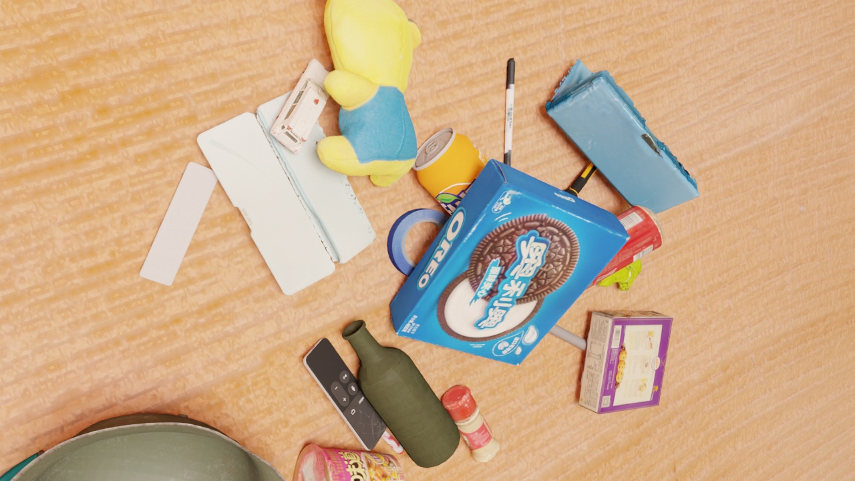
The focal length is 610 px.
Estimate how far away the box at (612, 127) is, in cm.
83.7
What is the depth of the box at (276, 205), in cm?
67.5
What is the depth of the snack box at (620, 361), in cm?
92.1
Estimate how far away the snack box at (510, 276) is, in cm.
74.1
